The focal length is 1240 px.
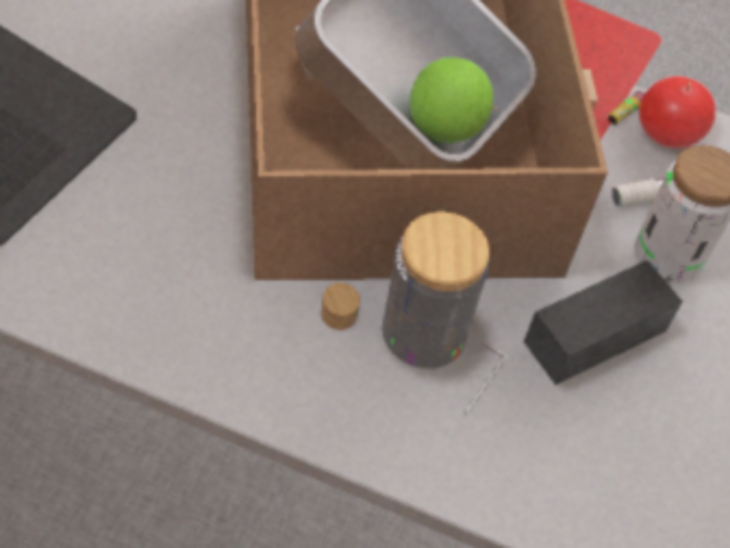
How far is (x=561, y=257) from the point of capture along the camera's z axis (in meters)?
1.210

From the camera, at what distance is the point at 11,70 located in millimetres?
1306

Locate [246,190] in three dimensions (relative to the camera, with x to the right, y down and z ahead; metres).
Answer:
(-0.120, -0.085, 1.264)

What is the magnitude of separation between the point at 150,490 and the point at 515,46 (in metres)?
0.897

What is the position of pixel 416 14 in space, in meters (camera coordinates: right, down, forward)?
(0.052, -0.257, 1.231)

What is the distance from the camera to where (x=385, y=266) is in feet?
3.941

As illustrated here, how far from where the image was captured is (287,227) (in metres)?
1.133

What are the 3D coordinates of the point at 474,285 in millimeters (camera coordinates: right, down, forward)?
(91, 9, 1070)

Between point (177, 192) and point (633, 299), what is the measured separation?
17.72 inches

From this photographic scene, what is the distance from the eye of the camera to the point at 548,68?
49.37 inches

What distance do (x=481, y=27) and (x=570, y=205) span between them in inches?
8.16

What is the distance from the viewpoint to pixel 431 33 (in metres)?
1.233

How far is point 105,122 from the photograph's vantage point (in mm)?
1279

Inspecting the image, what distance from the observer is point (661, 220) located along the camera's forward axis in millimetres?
1192

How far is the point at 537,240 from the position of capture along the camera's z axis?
1.182m
